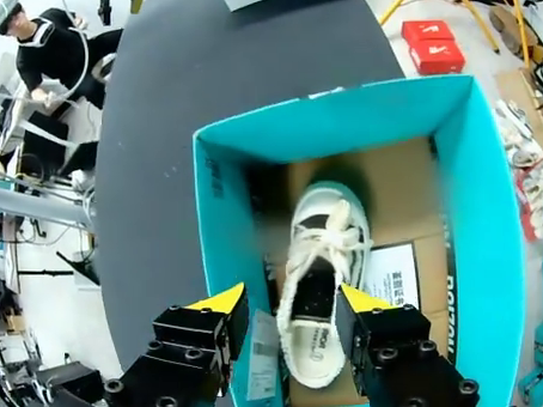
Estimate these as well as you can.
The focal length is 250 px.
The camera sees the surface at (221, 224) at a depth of 10 inches.
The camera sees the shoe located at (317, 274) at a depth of 10 inches.
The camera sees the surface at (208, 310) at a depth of 4 inches.
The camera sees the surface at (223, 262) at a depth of 9 inches.
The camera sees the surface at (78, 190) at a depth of 47 inches.
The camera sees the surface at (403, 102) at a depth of 8 inches.
